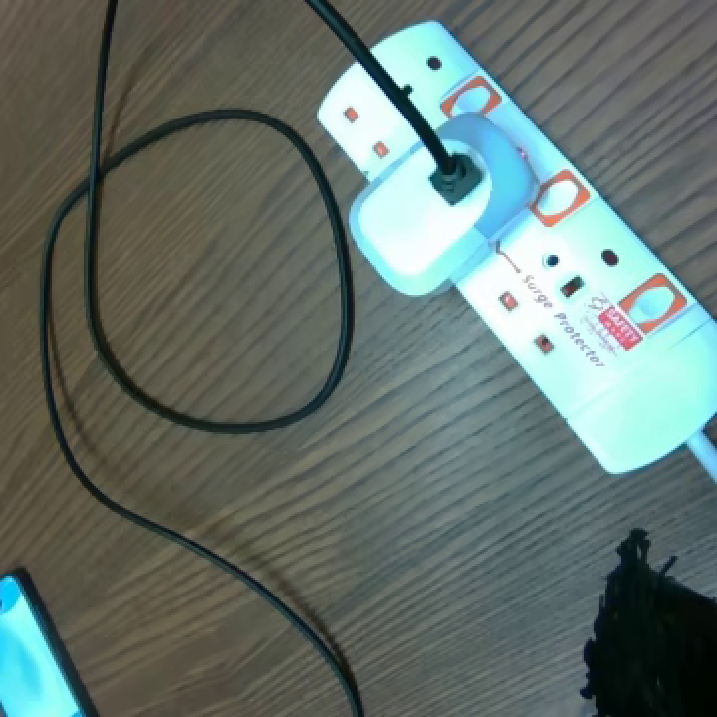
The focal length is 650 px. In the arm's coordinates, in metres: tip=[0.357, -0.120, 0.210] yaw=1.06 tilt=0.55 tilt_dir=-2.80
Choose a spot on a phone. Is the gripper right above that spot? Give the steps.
Phone: at (22, 654)
Where the gripper would land: (498, 398)
Error right in the image ≈ -0.301 m
Error up in the image ≈ -0.193 m
Image right, in the arm's axes = (cos(yaw), sin(yaw)) = (cos(1.06), sin(1.06)) = (0.489, 0.872)
Image up, in the arm's axes = (-sin(yaw), cos(yaw)) = (-0.872, 0.489)
Move = error right × image right + error up × image up = -0.301 × (0.489, 0.872) + (-0.193) × (-0.872, 0.489) = (0.021, -0.357) m
Target = tip + move = (0.357, -0.120) + (0.021, -0.357) = (0.378, -0.477) m
Length of the move = √(0.021² + (-0.357)²) = 0.358 m
Lined up (within 0.02 m)? 0.358 ≥ 0.02, so no
